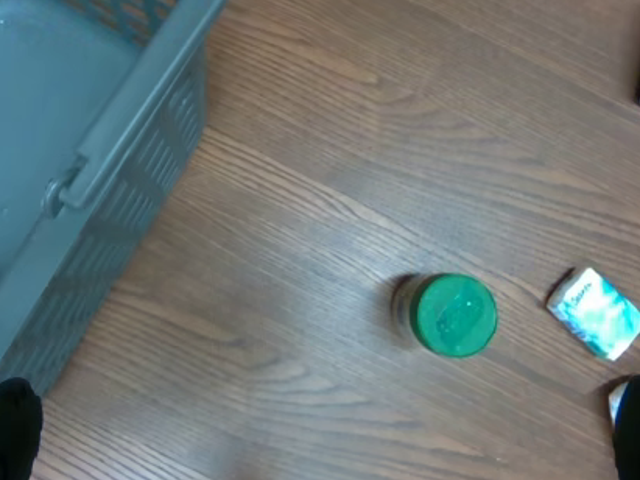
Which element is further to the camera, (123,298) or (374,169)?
(374,169)

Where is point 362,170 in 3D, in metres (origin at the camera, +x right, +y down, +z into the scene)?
(0.040, -0.067, 0.488)

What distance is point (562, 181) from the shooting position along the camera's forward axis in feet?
1.661

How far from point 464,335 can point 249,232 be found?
0.687ft

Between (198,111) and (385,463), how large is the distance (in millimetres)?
350

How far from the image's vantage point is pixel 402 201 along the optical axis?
0.489 m

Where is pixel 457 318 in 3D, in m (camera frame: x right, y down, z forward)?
(0.107, 0.061, 0.398)

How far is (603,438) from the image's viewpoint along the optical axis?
0.489m

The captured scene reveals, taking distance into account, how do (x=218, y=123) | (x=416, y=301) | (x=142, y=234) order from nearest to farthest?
(x=416, y=301)
(x=142, y=234)
(x=218, y=123)

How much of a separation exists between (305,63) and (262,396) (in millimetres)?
319

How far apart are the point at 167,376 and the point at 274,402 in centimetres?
10.0

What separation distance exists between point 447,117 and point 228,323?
29.1 cm

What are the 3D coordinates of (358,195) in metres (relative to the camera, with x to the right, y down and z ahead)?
(0.037, -0.043, 0.485)

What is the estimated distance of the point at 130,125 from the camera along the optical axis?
221 millimetres

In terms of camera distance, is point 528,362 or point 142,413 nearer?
point 142,413

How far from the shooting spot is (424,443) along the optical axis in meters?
0.472

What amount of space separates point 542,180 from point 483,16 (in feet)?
0.583

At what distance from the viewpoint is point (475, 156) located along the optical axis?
50.0cm

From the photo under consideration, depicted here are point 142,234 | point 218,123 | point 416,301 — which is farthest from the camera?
point 218,123

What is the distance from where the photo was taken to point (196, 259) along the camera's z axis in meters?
0.466

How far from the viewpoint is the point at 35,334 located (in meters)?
0.296

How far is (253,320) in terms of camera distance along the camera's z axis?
466mm
